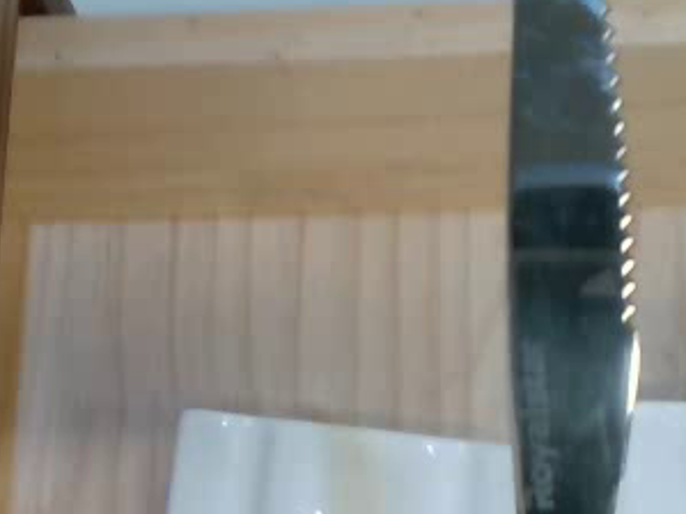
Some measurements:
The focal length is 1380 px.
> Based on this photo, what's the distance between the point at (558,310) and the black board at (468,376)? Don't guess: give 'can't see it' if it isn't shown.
can't see it
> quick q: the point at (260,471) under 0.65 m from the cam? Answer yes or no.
yes
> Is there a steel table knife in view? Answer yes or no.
yes
